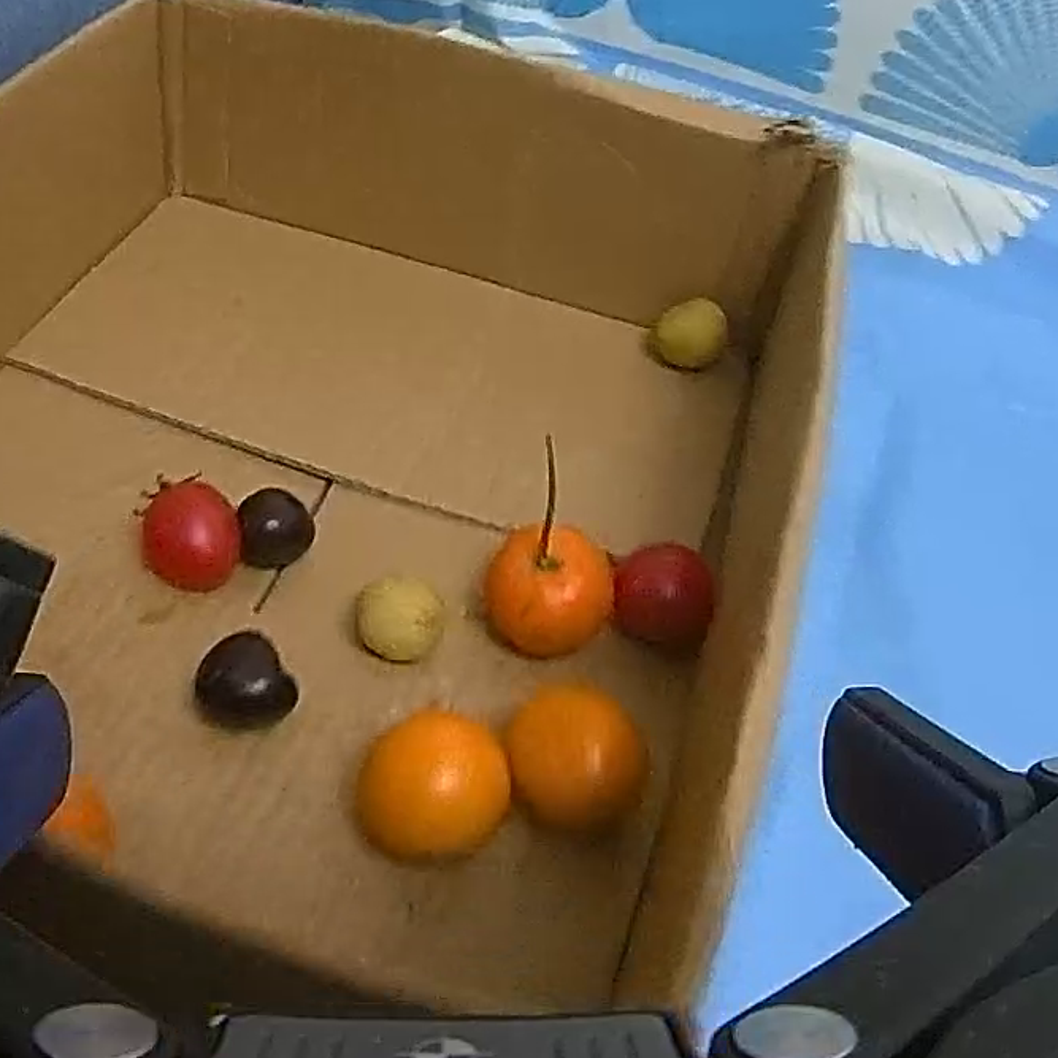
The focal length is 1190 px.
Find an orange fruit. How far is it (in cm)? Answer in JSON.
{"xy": [429, 789], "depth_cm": 27.8}
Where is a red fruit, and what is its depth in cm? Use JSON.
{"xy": [667, 587], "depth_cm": 34.6}
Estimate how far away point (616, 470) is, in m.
0.41
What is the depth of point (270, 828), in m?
0.30
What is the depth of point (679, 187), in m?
0.43
